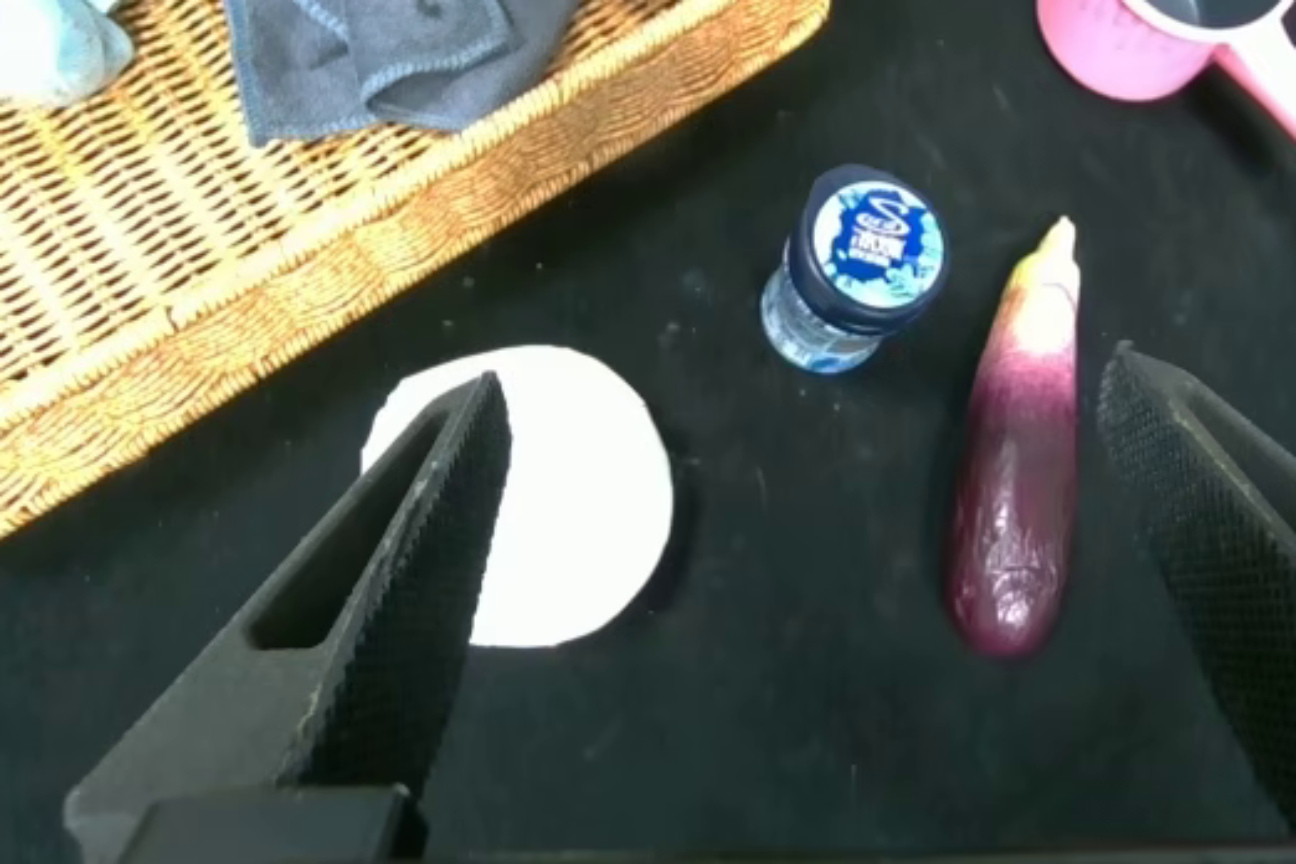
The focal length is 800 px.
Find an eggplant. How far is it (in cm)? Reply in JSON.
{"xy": [1016, 477], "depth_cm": 27.3}
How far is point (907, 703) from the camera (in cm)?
29.4
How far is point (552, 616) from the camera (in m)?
0.277
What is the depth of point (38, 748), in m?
0.262
